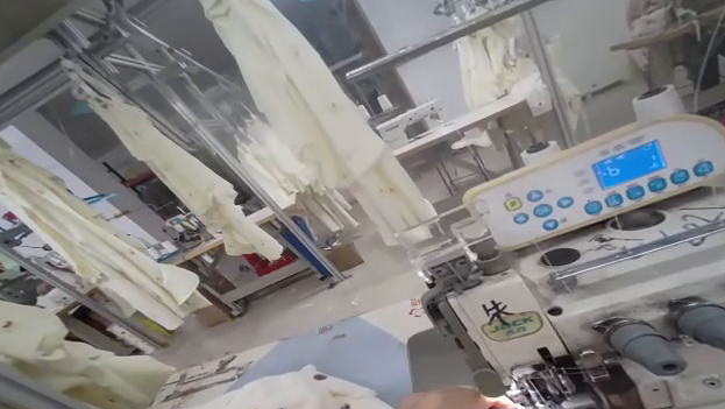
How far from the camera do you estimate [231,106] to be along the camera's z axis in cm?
263.6

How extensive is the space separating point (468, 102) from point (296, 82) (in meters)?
2.11

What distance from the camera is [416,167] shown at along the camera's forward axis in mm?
2429

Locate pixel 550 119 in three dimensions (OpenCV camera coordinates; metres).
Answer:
(1.055, -0.606, 2.272)

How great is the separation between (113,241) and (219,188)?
0.48 metres

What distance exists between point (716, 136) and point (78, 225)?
1.37m

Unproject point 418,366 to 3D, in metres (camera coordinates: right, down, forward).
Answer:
(0.055, 0.206, 0.318)

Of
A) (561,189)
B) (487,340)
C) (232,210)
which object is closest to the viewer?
(487,340)

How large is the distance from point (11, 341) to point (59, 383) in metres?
0.15

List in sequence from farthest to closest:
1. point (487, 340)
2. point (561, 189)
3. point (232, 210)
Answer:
1. point (232, 210)
2. point (561, 189)
3. point (487, 340)

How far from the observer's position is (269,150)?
280.3 cm

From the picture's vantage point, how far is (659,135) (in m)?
0.24

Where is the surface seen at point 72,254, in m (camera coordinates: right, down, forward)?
(-0.873, 0.197, 1.080)

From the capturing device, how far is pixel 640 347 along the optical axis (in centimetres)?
16.2

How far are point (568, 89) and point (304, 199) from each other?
6.086 ft

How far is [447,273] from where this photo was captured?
0.19 metres

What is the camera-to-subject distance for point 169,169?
1.41 metres

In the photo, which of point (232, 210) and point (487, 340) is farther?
point (232, 210)

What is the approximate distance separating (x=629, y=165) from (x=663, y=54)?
8.511ft

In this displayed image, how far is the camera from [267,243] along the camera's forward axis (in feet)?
5.43

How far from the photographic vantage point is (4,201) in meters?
1.04
